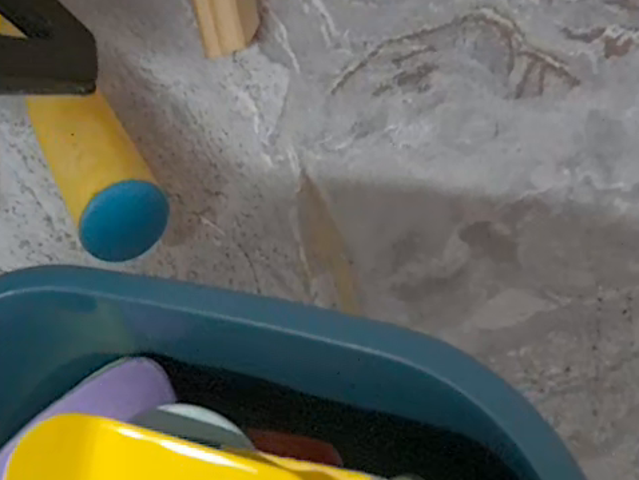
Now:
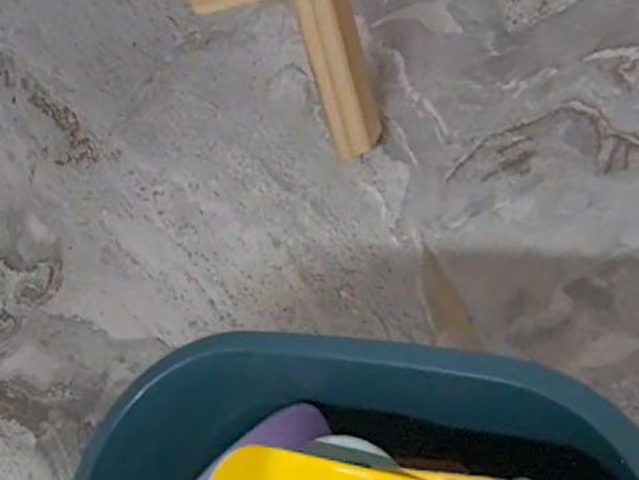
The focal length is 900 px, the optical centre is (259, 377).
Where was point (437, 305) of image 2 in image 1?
[313, 242]
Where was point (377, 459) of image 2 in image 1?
[228, 436]
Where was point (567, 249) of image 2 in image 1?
[467, 185]
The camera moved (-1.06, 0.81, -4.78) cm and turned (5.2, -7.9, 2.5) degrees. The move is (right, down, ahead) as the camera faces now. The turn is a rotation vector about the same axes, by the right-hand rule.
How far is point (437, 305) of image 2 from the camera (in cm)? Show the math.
In image 1: (313, 242)
Lens distortion: small, but non-square pixels can throw off triangulation
Depth ~ 28.9 cm
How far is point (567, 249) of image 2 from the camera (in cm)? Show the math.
In image 1: (467, 185)
Lens distortion: small, but non-square pixels can throw off triangulation
Depth ~ 27.1 cm
